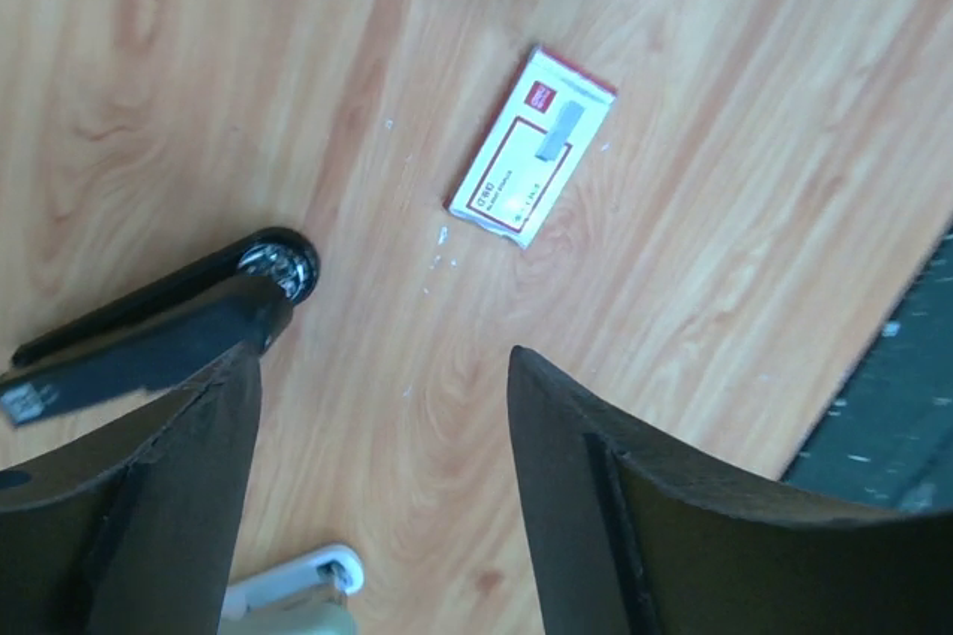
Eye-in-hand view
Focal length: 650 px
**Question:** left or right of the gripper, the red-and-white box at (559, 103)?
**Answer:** right

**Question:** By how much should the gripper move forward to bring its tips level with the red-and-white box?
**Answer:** approximately 13.8 centimeters

